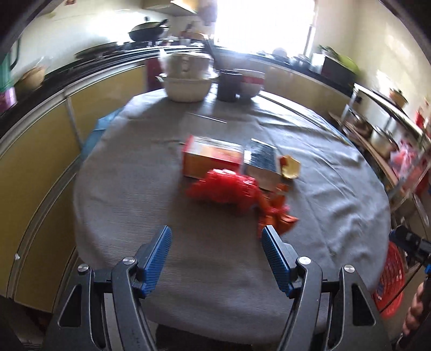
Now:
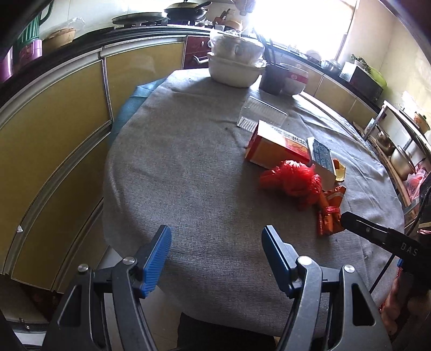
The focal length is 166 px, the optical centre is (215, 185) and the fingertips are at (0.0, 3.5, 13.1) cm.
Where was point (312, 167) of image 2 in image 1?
[241, 171]
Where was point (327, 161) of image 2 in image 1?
[268, 161]
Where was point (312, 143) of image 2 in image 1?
[251, 146]
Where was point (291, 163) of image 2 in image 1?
[214, 172]
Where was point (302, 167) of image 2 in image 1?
[226, 174]
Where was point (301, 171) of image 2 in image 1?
[224, 178]
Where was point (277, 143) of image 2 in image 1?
[201, 155]
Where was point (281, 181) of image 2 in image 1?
[208, 191]
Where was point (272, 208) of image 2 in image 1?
[206, 217]
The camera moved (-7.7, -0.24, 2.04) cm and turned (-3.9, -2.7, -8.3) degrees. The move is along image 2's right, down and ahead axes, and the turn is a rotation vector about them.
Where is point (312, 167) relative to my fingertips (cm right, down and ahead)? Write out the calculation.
Same point in image 1: (241, 171)
Lens distortion: too large to triangulate
Estimated depth ~ 18.5 cm
Right of the camera ~ 12.5 cm
Down from the camera ~ -2.3 cm
Offset = (right, down, depth) - fingertips = (12.5, -2.3, 18.5) - (0.0, 3.5, 13.1) = (12.5, -5.8, 5.4) cm
Would the fingertips close on that exact spot? no
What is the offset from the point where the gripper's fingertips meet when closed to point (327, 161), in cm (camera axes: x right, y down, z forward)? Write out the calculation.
Same point in image 1: (268, 161)
Lens distortion: too large to triangulate
Estimated depth ~ 21.1 cm
Right of the camera ~ 17.3 cm
Down from the camera ~ -3.7 cm
Offset = (right, down, depth) - fingertips = (17.3, -3.7, 21.1) - (0.0, 3.5, 13.1) = (17.3, -7.2, 8.0) cm
Would the fingertips close on that exact spot? no
